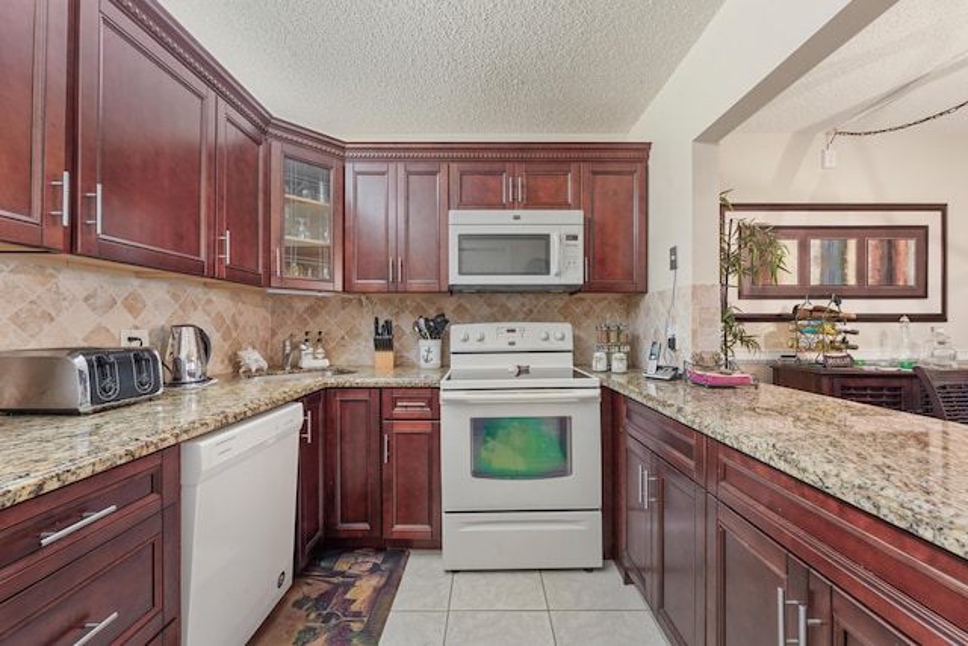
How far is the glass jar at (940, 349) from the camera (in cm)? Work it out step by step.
Edge pixels: (941, 326), (941, 367)
Actual size: about 27.7 cm
Size in pixels = 367 - 326 = 41 px
Focal length: about 420 px
Distance = focal length * actual size / size in pixels = 420 * 27.7 / 41 = 283.8 cm
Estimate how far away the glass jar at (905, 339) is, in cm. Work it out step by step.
Edge pixels: (904, 315), (907, 369)
Actual size: about 38.0 cm
Size in pixels = sqrt((907 - 904)^2 + (369 - 315)^2) = 54 px
Distance = focal length * actual size / size in pixels = 420 * 38.0 / 54 = 295.6 cm
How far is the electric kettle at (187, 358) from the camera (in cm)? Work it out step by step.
Edge pixels: (187, 324), (187, 385)
Actual size: about 26.1 cm
Size in pixels = 385 - 324 = 61 px
Distance = focal length * actual size / size in pixels = 420 * 26.1 / 61 = 179.7 cm
